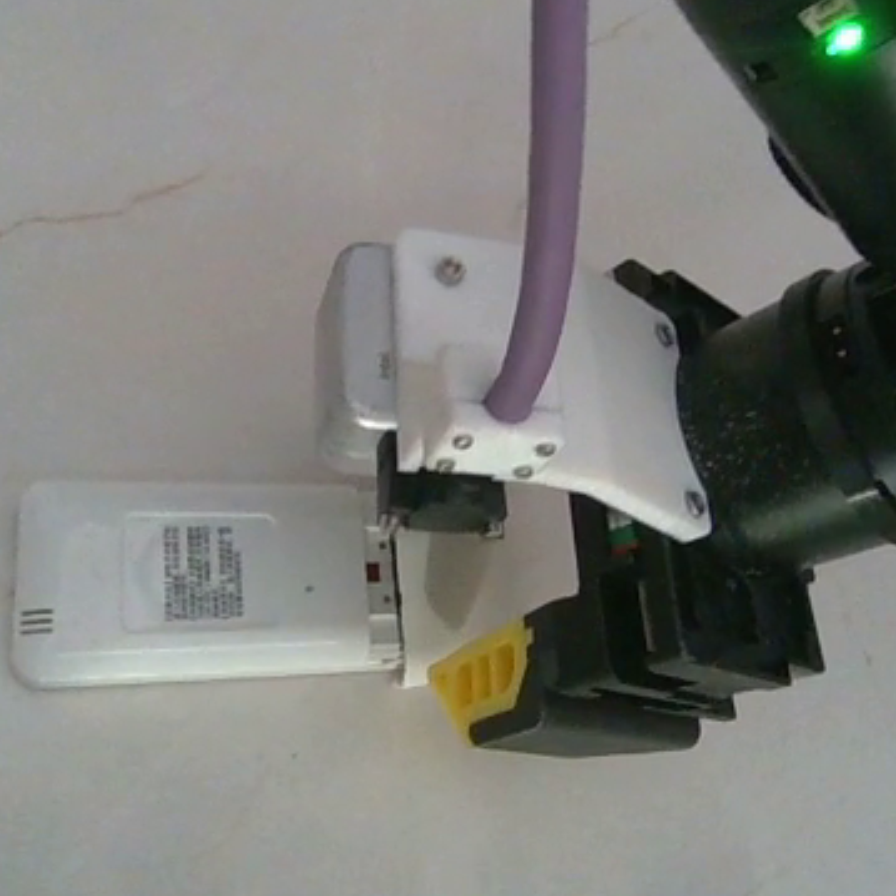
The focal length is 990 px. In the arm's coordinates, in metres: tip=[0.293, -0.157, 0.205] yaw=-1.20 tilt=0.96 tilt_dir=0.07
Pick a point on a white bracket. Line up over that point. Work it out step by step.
White bracket: pixel (612, 395)
Where the gripper would land: (161, 845)
Offset right in the picture ≈ 0.060 m
Offset up in the picture ≈ 0.079 m
Picture right, in the arm's axes = (cos(yaw), sin(yaw)) = (cos(-1.20), sin(-1.20)) = (0.362, -0.932)
Picture up, in the arm's axes = (-sin(yaw), cos(yaw)) = (0.932, 0.362)
Move = offset right × picture right + offset up × picture up = 0.060 × (0.362, -0.932) + 0.079 × (0.932, 0.362) = (0.095, -0.027) m
Goal = tip + move = (0.293, -0.157) + (0.095, -0.027) = (0.388, -0.184) m
Distance to move = √(0.095² + (-0.027)²) = 0.099 m
Lined up before moving (within 0.02 m)? 0.099 ≥ 0.02, so no
